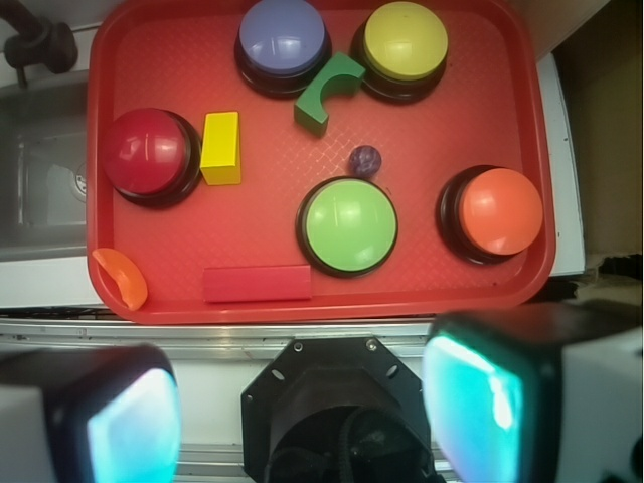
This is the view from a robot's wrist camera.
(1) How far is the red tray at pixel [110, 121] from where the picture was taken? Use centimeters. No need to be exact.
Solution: 29 cm
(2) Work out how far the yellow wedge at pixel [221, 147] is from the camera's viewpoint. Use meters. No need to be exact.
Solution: 0.28 m
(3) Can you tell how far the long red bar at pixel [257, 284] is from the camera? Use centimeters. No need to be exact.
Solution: 28 cm
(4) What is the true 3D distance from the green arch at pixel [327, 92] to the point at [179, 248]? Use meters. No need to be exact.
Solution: 0.19 m
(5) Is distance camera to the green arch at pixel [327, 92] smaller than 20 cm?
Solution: no
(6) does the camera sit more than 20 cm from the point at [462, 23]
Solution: yes
